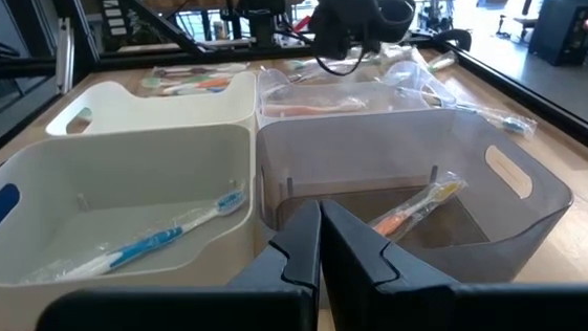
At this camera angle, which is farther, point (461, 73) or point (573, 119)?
point (461, 73)

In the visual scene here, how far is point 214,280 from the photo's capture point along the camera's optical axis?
21.3 cm

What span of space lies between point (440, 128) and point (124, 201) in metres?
0.312

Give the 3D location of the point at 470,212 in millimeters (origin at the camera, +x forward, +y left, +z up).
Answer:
(312, -161, -43)

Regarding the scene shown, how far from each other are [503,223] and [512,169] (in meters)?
0.045

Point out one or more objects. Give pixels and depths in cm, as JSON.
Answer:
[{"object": "blue toothbrush", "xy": [158, 240], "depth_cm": 29.0}]

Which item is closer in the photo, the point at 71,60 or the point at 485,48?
the point at 71,60

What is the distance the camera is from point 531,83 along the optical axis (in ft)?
8.475

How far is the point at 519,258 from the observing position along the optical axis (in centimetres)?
22.1

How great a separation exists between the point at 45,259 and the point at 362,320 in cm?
31.5

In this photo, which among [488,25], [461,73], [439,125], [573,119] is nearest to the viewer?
[439,125]

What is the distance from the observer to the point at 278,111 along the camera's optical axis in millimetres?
469

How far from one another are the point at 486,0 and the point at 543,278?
420.5cm

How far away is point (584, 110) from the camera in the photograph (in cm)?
219.9

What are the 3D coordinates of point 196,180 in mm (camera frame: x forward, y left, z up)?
(328, 94, -14)

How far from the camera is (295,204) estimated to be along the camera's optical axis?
1.094 ft

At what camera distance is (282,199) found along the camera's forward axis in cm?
33.8

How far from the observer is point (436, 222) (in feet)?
1.003
